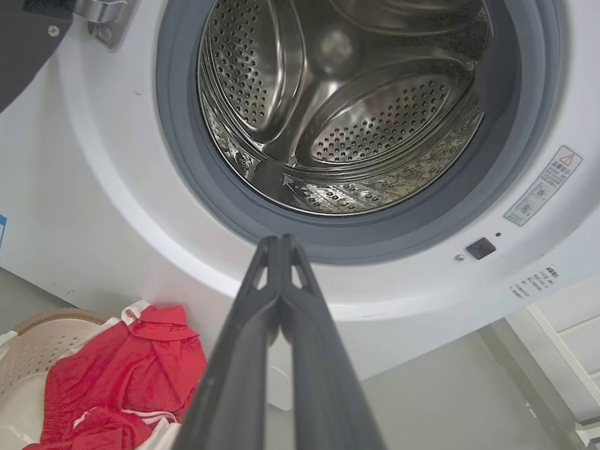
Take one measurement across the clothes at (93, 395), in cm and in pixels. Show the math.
Physical size ≈ 14.2 cm
Endpoints: (62, 359), (137, 446)
Size in the image = √((137 − 62)² + (446 − 359)²) = 115 px
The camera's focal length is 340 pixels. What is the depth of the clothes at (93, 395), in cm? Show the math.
Depth = focal length × physical size / size in the image = 340 × 14.2 / 115 = 42.0 cm
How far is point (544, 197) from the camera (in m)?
0.32
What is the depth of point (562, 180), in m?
0.31
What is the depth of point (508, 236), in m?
0.35
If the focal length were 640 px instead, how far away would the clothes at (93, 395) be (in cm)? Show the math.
Depth = focal length × physical size / size in the image = 640 × 14.2 / 115 = 79.0 cm
